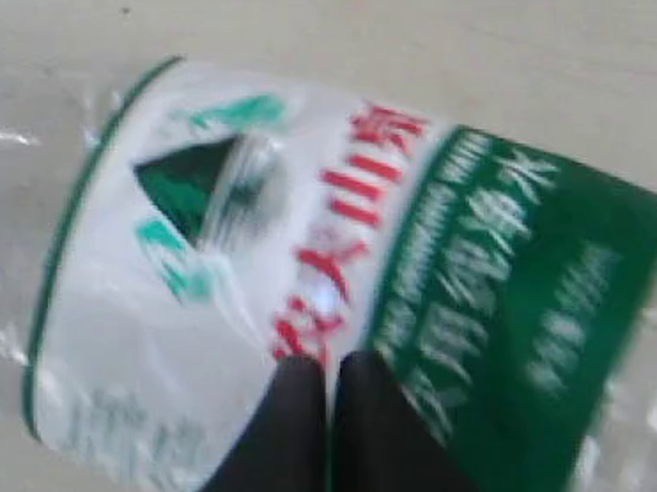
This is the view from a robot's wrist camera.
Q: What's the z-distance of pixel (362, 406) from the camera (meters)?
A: It's 0.101 m away.
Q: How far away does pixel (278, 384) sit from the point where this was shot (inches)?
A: Looks like 4.2 in.
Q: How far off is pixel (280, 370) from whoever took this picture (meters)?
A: 0.112 m, roughly.
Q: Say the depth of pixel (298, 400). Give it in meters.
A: 0.102 m from the camera.
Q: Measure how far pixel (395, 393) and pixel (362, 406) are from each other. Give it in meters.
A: Roughly 0.005 m.
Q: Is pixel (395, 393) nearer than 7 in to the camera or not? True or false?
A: true
